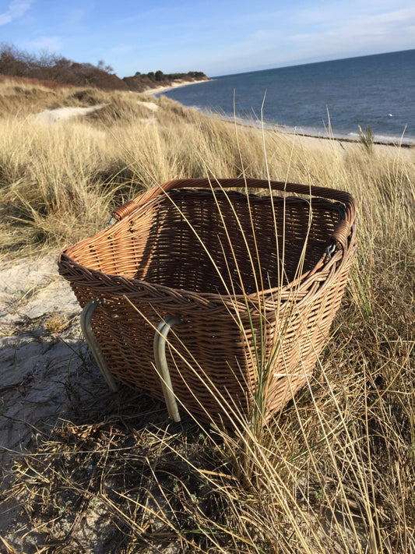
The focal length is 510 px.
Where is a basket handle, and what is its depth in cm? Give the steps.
Position in the image: (252, 183)
Edge pixels: (117, 209), (355, 204)
Size in the image = sqrt((355 - 117)^2 + (209 - 204)^2) = 238 px
True size: about 37.8 cm
Distance from the camera = focal length * true size / size in the image = 510 * 37.8 / 238 = 81.0 cm
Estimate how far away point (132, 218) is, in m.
0.898
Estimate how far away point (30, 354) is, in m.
0.971
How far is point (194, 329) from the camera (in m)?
0.603
